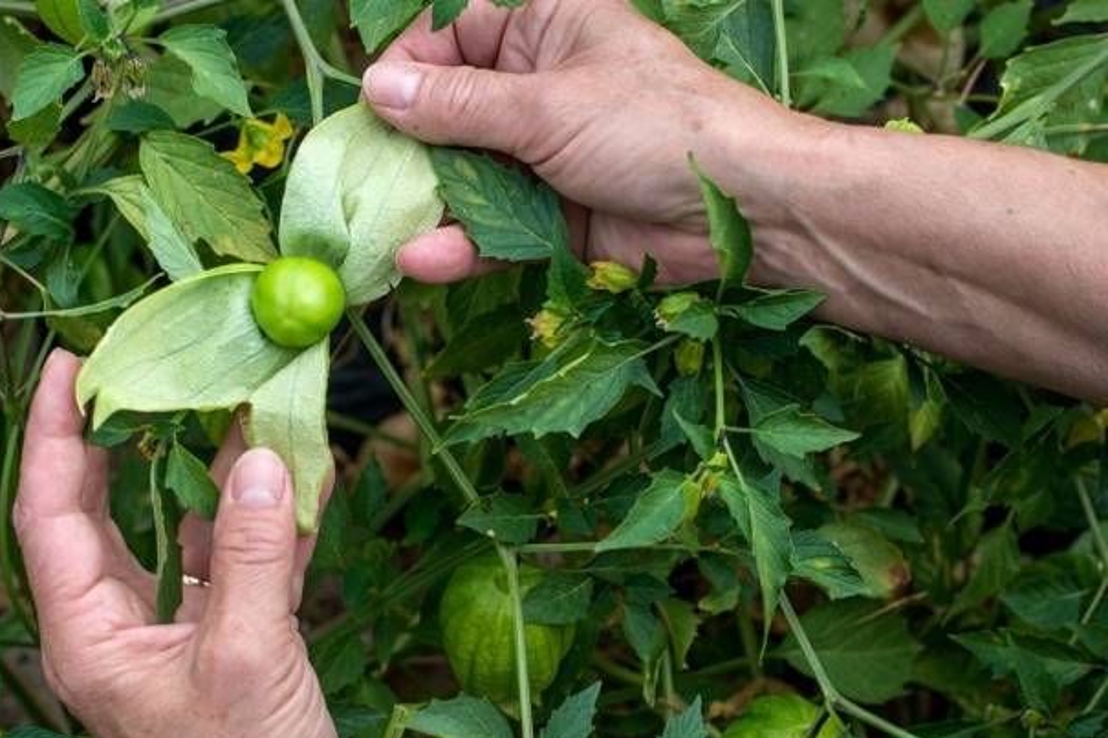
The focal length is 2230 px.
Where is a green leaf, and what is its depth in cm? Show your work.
Position in the image: (555, 390)
Edges: (449, 431), (643, 359)
Apparent size = √((643 - 449)² + (431 - 359)²) = 207 px
True size ≈ 5.9 cm
Depth = focal length · true size / apparent size = 2230 · 5.9 / 207 = 63.6 cm
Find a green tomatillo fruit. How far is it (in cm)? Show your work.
Position in the image: (495, 630)
Edges: (462, 564), (533, 696)
Apparent size = √((533 - 462)² + (696 - 564)²) = 150 px
True size ≈ 4.8 cm
Depth = focal length · true size / apparent size = 2230 · 4.8 / 150 = 71.4 cm
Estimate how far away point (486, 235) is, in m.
0.672
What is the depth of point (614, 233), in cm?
71.7
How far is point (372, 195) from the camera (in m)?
0.681
